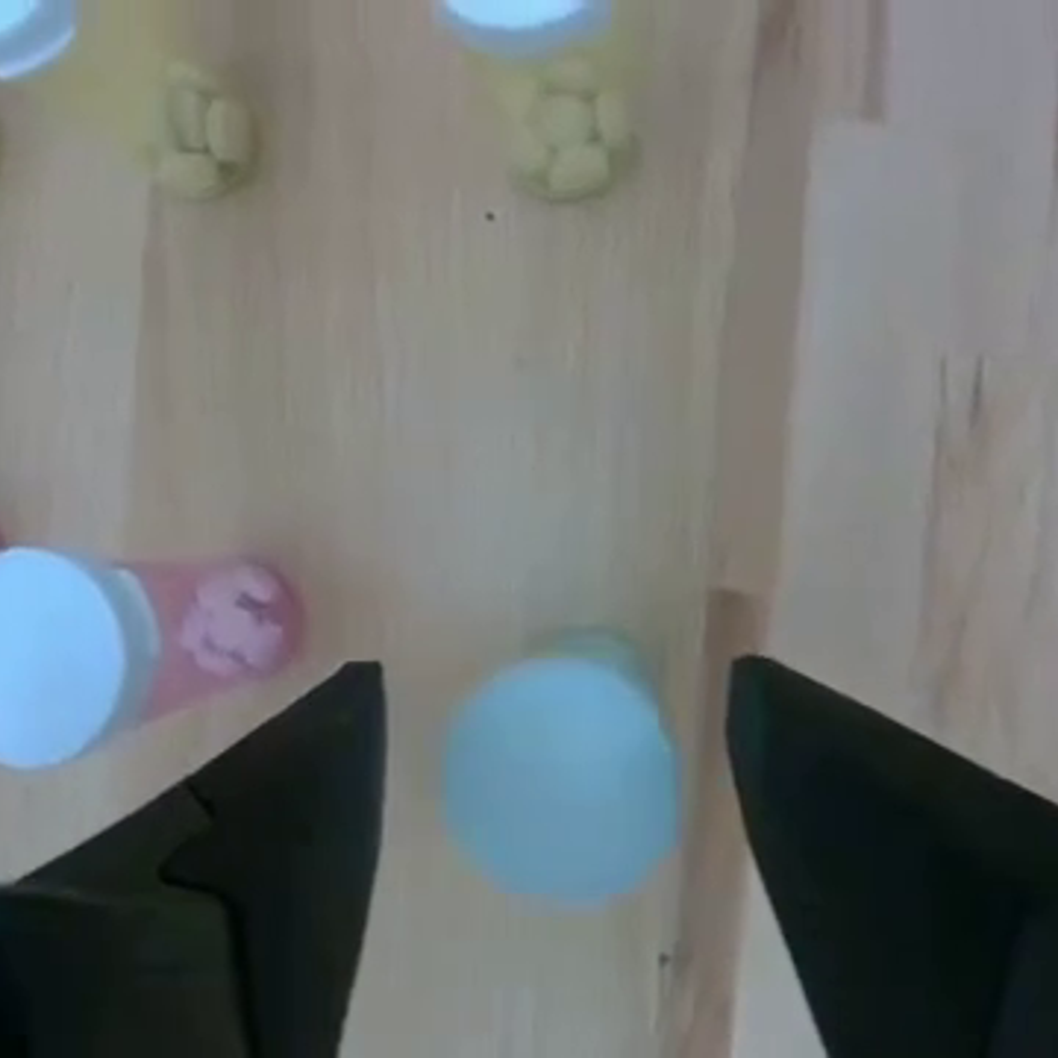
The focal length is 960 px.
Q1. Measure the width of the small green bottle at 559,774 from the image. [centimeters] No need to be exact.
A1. Maybe 2 centimeters.

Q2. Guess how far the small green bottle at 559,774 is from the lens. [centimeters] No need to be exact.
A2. Looks like 9 centimeters.

